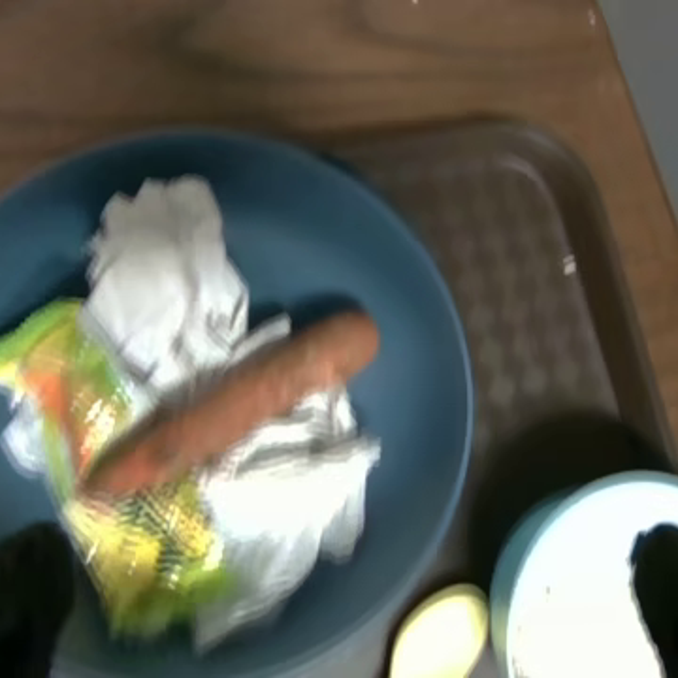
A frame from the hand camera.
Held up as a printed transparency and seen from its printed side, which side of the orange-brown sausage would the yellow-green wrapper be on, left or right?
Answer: Left.
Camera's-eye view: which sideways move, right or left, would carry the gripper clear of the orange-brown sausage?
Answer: Right.
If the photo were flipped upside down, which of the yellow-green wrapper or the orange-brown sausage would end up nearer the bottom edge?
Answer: The orange-brown sausage.
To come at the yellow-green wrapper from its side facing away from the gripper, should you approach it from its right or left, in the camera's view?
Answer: Left.
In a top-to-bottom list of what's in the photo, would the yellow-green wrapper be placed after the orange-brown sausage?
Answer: Yes.
